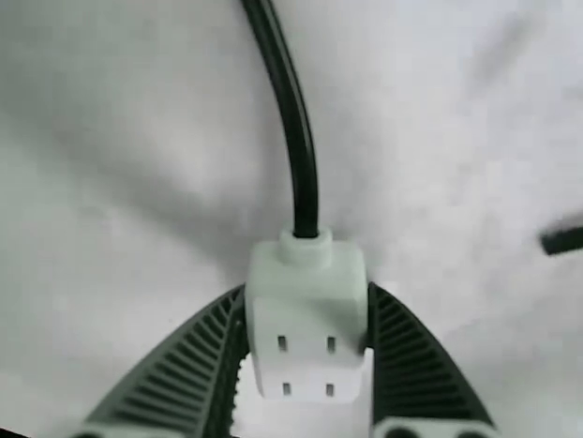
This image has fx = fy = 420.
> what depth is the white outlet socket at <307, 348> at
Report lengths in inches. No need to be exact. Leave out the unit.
4
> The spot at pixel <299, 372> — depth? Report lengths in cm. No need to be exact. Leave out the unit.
12
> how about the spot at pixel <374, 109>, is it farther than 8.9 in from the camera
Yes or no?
no
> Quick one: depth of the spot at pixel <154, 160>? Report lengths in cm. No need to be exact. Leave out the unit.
11
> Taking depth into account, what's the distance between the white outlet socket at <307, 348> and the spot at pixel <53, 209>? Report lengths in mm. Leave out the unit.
87
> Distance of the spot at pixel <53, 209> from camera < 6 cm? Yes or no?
no
